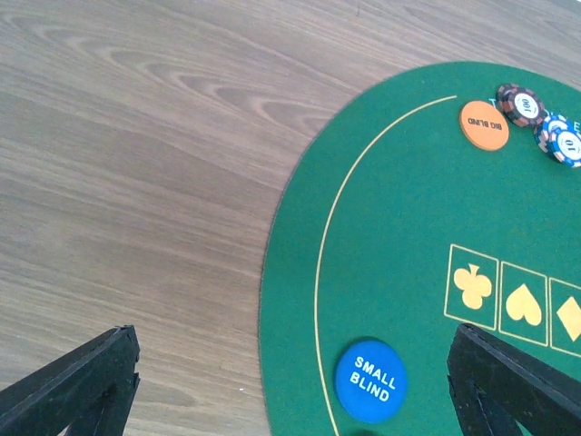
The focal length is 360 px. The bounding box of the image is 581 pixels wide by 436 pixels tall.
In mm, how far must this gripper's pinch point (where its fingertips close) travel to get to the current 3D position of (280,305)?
135

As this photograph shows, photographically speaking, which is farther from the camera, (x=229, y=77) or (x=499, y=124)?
(x=499, y=124)

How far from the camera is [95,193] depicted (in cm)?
22.6

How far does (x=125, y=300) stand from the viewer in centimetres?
21.1

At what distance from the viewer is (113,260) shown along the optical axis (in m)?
0.217

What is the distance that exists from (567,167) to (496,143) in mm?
79

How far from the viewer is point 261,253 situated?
23.8cm

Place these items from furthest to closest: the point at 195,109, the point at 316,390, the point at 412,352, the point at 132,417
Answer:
the point at 195,109 > the point at 412,352 > the point at 316,390 > the point at 132,417

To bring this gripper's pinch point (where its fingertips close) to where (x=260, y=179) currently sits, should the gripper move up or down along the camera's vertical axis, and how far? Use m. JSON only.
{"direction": "up", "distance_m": 0.064}

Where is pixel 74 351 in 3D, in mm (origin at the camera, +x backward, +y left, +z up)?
(-74, 45, -27)

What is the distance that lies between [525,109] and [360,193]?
7.51 inches

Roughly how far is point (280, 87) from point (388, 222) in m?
0.135

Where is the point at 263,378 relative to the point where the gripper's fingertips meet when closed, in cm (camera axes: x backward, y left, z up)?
(-11.8, 1.6, -6.0)

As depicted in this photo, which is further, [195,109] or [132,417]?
[195,109]

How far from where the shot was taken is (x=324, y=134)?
27.6 centimetres

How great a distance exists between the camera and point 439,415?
23.0 centimetres

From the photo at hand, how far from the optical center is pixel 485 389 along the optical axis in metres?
0.078

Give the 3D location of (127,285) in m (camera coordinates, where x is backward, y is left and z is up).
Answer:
(-0.214, 0.098, -0.038)

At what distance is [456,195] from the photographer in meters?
0.287

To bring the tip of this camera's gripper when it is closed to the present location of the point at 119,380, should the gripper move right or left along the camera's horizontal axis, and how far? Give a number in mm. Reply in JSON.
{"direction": "left", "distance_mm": 41}

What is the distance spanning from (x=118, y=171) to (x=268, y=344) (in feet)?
0.487

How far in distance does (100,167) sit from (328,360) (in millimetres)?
193

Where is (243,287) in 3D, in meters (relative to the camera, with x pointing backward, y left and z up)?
(-0.229, 0.029, -0.042)

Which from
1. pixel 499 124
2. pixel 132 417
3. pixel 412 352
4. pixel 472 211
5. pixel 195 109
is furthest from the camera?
pixel 499 124

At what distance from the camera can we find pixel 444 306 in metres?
0.255

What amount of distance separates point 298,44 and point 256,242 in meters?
0.177
